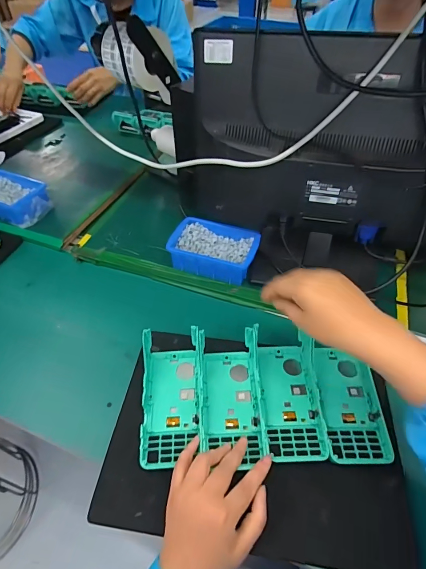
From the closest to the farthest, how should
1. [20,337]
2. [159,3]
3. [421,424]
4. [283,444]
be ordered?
[421,424] < [283,444] < [20,337] < [159,3]

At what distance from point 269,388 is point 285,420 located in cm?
4.5

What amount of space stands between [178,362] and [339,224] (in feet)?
1.083

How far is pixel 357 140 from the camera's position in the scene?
455 millimetres

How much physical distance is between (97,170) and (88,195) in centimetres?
11.1

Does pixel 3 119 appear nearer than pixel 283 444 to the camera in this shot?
No

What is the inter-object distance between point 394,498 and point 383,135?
1.472 ft

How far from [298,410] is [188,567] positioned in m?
0.206

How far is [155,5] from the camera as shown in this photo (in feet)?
3.540

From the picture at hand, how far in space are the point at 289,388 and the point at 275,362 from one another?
0.135 ft

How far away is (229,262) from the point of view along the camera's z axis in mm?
560

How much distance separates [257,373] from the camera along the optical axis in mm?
449

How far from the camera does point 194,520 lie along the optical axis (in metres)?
0.319

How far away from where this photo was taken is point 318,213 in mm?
520

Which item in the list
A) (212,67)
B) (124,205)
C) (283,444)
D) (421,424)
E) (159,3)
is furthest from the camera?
(159,3)

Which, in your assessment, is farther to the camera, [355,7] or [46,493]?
[46,493]

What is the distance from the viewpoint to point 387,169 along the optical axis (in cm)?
46.3

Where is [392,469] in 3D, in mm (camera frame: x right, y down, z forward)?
(207, 213, 383)

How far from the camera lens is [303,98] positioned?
0.454 m

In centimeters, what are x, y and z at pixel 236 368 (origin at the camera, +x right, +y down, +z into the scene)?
(3.3, 11.9, 47.2)

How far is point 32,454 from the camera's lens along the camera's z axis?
1.039 meters

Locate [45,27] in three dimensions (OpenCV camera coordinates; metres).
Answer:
(-0.583, -0.890, 1.152)

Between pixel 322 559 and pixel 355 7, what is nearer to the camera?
pixel 322 559
